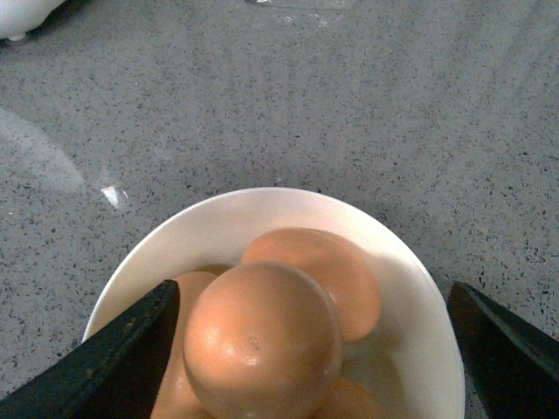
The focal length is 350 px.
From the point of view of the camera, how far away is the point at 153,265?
0.125m

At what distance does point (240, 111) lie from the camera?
0.228 meters

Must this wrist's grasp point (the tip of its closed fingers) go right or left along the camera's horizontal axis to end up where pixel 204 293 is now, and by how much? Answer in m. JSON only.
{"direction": "left", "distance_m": 0.026}

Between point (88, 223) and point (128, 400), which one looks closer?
point (128, 400)

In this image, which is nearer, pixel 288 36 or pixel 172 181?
pixel 172 181

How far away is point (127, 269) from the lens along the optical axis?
0.119 m

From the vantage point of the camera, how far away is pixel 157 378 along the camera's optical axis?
3.42 inches

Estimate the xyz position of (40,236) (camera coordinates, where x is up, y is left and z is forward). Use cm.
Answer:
(-1.2, 12.5, 18.0)

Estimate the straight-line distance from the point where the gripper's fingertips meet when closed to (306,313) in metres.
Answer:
0.022

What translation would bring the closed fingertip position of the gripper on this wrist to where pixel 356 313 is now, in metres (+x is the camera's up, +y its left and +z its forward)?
(-0.013, -0.019, 0.023)

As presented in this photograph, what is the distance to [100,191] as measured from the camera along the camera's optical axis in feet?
0.638

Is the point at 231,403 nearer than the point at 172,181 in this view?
Yes

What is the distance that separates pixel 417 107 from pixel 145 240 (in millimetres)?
191

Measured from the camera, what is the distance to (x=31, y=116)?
227 millimetres

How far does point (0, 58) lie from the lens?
0.258 meters

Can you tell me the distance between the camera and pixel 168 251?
0.129 m

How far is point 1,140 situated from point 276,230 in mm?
198

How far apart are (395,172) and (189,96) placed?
144 millimetres

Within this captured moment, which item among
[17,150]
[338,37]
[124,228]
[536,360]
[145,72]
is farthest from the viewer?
[338,37]

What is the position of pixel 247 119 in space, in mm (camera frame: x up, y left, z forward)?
(61, 21, 224)

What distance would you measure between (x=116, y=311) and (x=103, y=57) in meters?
0.223

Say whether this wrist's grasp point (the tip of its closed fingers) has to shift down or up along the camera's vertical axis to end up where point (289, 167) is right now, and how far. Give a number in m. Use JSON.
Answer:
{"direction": "up", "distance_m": 0.050}

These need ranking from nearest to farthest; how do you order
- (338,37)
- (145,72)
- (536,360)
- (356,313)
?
(536,360) < (356,313) < (145,72) < (338,37)

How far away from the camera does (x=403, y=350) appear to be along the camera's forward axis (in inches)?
4.86

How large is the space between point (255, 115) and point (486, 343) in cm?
18.3

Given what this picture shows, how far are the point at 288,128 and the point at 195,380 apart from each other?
17.0cm

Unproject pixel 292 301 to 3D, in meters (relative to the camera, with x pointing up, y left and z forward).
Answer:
(-0.020, -0.003, 0.078)
